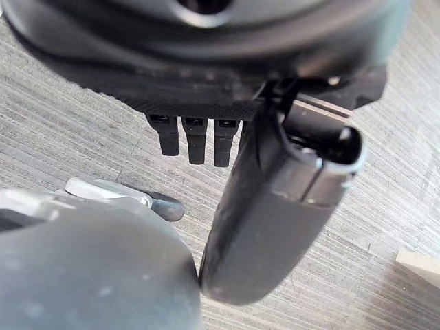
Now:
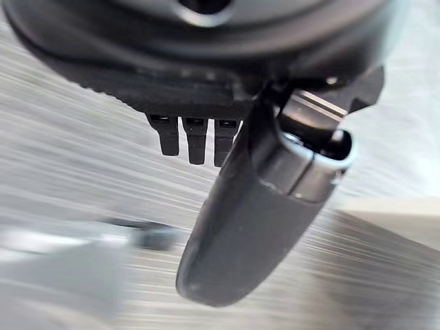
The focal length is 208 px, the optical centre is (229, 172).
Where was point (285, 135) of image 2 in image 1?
moved
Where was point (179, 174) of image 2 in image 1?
hidden
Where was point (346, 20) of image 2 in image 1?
on the gripper
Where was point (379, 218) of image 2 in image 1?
[435, 277]
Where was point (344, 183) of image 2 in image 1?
[402, 236]
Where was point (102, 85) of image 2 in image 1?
on the gripper
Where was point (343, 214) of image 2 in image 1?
[398, 265]
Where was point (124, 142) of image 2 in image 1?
hidden
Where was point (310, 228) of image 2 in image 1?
[366, 272]
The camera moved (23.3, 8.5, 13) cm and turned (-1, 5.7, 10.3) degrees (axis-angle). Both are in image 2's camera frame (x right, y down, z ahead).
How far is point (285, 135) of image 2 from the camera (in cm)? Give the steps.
In image 1: it moved, so can't triangulate
Estimated depth ≈ 5.4 cm
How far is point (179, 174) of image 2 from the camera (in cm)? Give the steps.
In image 1: hidden, so can't triangulate
Estimated depth ≈ 61.5 cm
